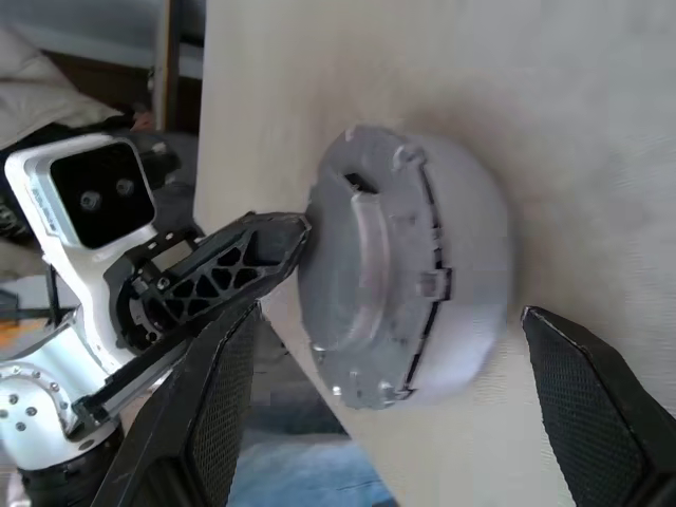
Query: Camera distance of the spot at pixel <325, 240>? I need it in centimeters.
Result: 13.2 centimeters
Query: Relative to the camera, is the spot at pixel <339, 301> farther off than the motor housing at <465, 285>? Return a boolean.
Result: true
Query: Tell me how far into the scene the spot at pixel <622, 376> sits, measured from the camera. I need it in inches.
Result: 2.8 inches
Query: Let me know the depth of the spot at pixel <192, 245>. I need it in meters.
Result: 0.176 meters
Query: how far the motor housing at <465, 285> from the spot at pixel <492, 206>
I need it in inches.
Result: 0.8 inches
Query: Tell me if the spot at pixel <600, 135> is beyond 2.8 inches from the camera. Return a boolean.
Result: true
